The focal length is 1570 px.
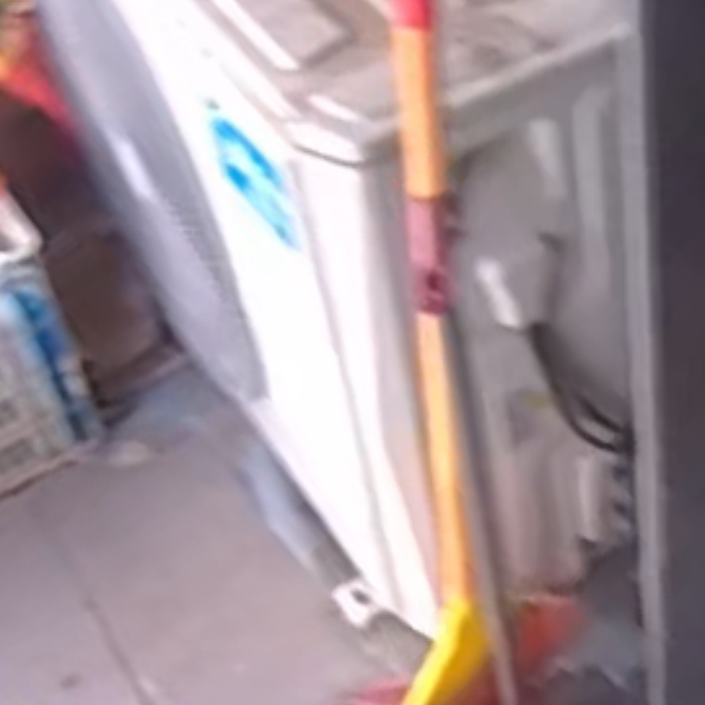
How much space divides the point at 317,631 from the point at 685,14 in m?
0.982

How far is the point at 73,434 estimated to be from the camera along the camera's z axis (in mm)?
2025

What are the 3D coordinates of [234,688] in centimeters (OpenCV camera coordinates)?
(-12.3, 35.8, 174.8)

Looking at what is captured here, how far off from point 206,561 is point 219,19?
2.306ft

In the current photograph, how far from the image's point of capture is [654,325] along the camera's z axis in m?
1.194

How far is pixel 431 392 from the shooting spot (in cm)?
122.0

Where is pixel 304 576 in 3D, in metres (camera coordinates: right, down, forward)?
(-0.052, 0.255, 1.847)

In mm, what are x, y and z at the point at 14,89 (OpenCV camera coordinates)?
(-429, -338, 2060)

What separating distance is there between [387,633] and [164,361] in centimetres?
54.4

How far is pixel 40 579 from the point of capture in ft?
6.276

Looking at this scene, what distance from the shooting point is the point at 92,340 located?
2.199 meters

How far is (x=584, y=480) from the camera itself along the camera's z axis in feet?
5.285

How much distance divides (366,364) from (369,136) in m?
0.258

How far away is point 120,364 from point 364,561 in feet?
1.697

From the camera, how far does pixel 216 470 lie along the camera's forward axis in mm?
1970

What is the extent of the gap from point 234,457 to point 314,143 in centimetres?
75.1

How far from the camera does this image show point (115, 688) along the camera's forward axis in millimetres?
1782

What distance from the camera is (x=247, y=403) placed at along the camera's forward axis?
6.054 ft
